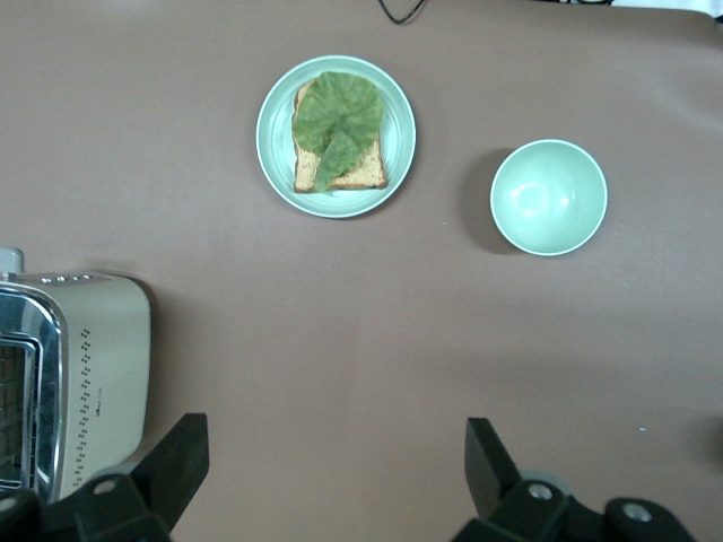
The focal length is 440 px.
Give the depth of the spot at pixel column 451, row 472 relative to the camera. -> Roughly 58.6 cm
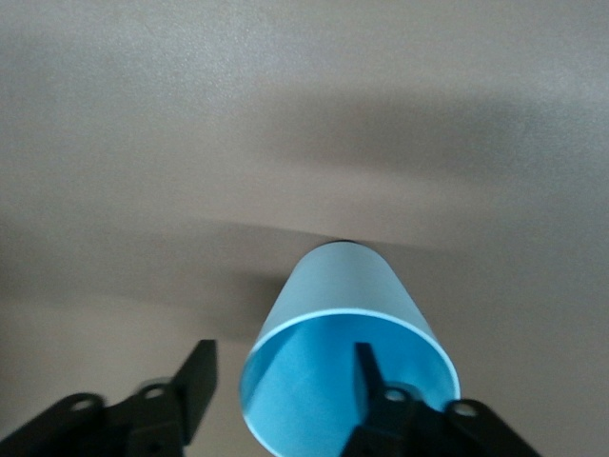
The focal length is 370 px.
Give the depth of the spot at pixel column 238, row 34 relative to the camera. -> Roughly 16.3 cm
